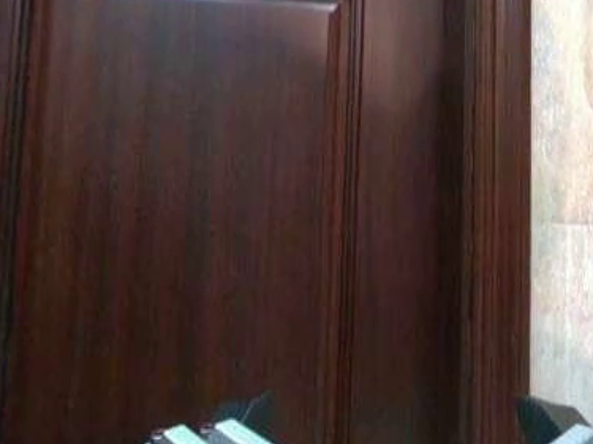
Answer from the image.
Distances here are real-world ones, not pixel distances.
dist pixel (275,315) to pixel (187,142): 0.204 meters
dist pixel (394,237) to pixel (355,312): 0.090 meters
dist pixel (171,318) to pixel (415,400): 0.323 meters
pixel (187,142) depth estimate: 0.705 meters
